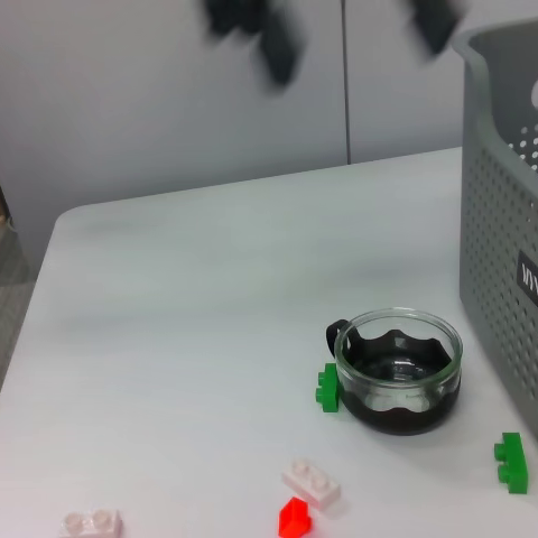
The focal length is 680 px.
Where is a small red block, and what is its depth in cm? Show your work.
Position in the image: (294, 512)
Edges: (279, 517), (309, 517)
Span in the image = 309 - 279 = 30 px
Actual span ≈ 1.7 cm
Distance from the camera = focal length * actual span / span in the image = 680 * 1.7 / 30 = 38.5 cm
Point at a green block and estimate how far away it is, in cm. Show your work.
Position in the image: (512, 473)
Edges: (505, 432), (516, 493)
Span in the image = sqrt((516 - 505)^2 + (493 - 432)^2) = 62 px
Actual span ≈ 3.3 cm
Distance from the camera = focal length * actual span / span in the image = 680 * 3.3 / 62 = 36.2 cm
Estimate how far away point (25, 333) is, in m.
0.552
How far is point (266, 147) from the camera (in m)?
0.751
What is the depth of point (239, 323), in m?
0.525
